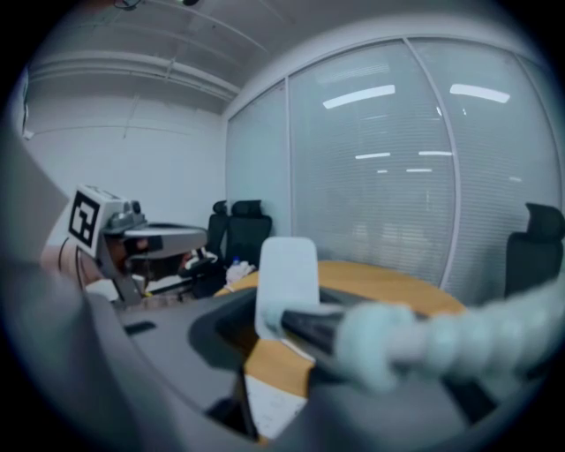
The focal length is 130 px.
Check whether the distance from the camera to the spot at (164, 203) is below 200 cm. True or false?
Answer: True
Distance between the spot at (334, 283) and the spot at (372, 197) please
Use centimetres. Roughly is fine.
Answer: 53 cm
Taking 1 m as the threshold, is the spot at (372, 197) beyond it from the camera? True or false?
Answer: False
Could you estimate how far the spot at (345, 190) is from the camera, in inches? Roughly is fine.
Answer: 31 in
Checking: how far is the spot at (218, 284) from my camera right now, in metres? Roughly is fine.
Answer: 1.17 m
